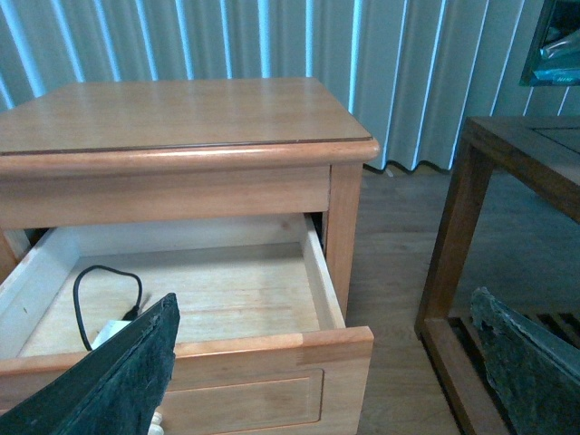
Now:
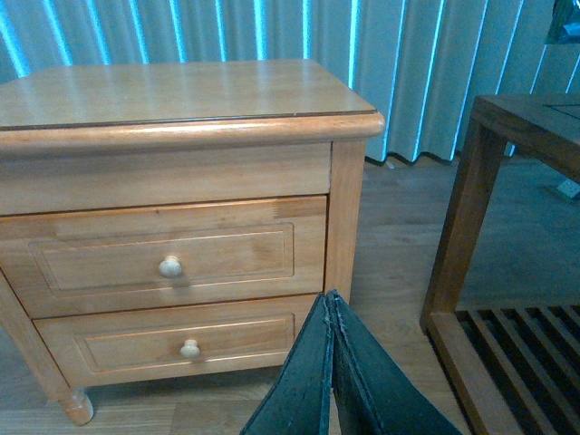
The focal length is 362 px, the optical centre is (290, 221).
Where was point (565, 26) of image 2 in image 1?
[535, 72]
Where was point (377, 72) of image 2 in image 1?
[377, 83]
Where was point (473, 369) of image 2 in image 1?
[463, 373]
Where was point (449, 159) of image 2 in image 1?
[448, 169]
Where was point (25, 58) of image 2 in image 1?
[36, 67]
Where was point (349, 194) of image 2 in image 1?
[346, 211]
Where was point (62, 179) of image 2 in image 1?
[83, 197]
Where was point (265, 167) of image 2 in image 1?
[269, 187]
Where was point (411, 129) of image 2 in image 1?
[410, 137]
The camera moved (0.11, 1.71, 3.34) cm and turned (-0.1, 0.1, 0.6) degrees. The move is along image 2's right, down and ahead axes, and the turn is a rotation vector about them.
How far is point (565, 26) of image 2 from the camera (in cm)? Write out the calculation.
Match in image 1: (535, 72)
Lens distortion: small
Without the rotation = (535, 72) rotated by (0.1, -0.1, -0.6) degrees = (533, 69)
Disparity in y = 69 - 26 = 43 px
Pixels from centre = 69 - 221 = -152 px
Depth = (focal length * move down - pixels from centre * move ahead) / disparity = (362 * 1.71 - (-152) * 3.34) / 43 = (619.02 - (-507.68)) / 43 = 1126.7 / 43 = 26.2 cm
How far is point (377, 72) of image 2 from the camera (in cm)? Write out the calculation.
Match in image 1: (377, 83)
Lens distortion: small
Without the rotation = (377, 83) rotated by (0.1, -0.1, -0.6) degrees = (375, 81)
Disparity in y = 81 - 72 = 9 px, too small to triangulate
Depth ≈ 124.5 cm
